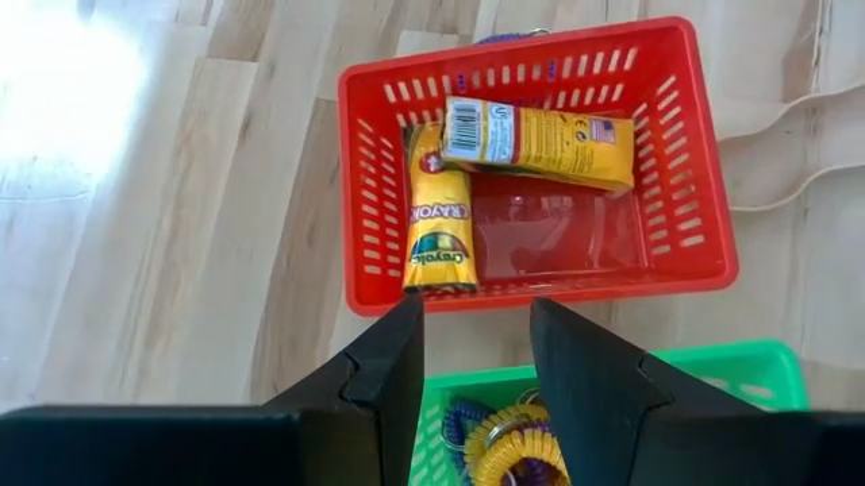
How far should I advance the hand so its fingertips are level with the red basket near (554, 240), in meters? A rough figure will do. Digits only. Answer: 0.12
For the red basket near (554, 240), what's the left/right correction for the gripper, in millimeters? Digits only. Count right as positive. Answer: 51
